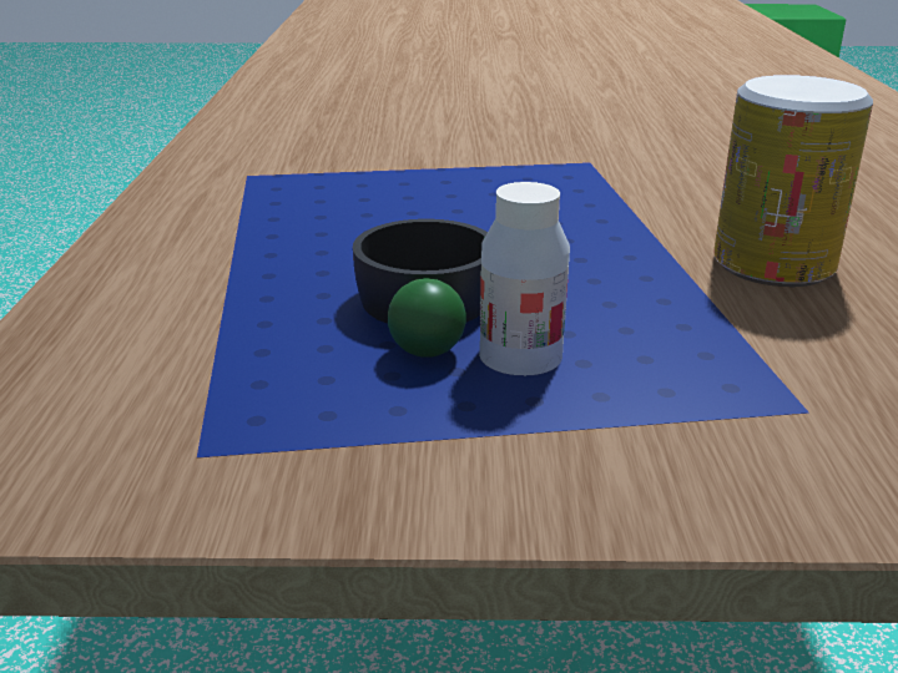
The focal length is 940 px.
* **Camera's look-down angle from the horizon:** 28°
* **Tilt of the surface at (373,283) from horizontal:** 87°
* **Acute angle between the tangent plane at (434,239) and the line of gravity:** 3°
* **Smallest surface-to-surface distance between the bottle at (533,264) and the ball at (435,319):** 7 millimeters
